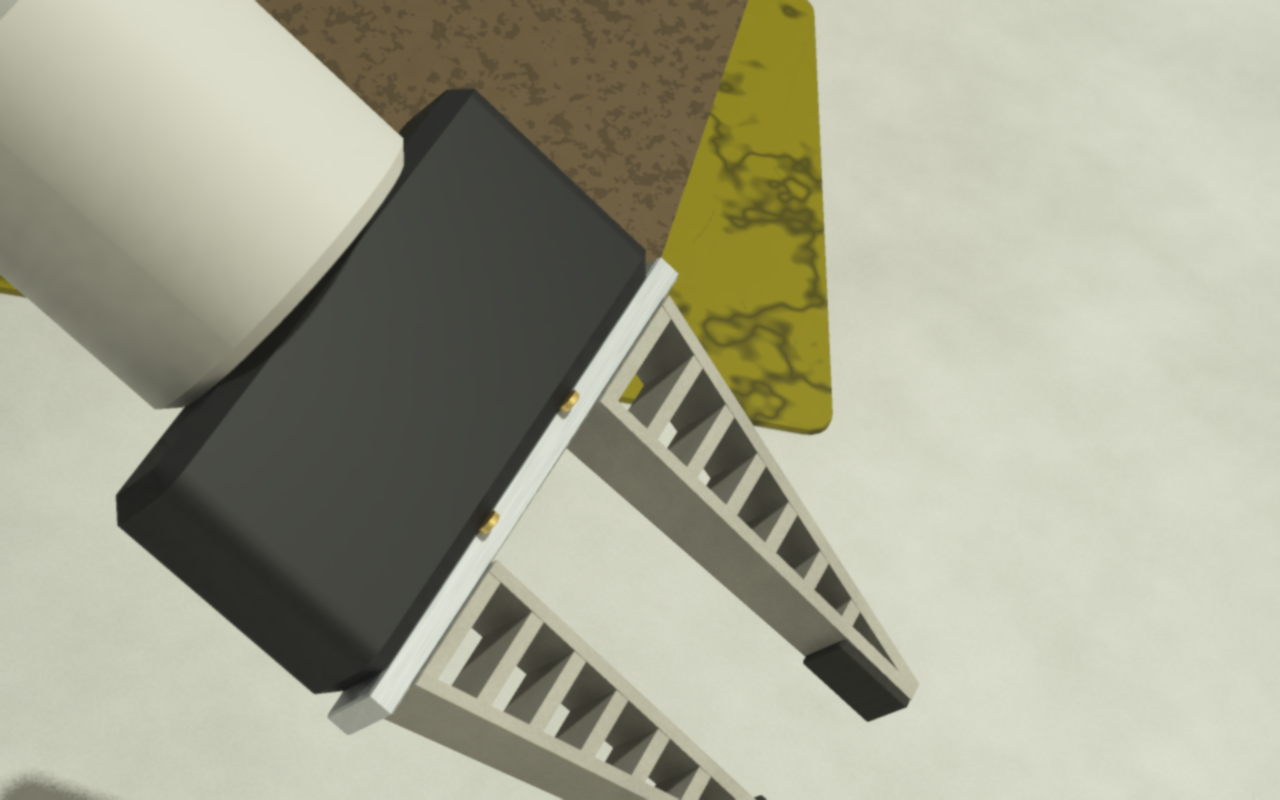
From the camera, how far is point (910, 242)?
A) 41.3 cm
B) 8.8 cm
C) 89.2 cm
D) 19.1 cm
C
Check: point (222, 32) nearer than 100 cm to camera?
A) No
B) Yes
B
What's the depth of point (642, 8) in this frame?
A) 36.4 cm
B) 72.5 cm
B
Is point (1106, 96) less than 60 cm from the camera?
A) No
B) Yes
A
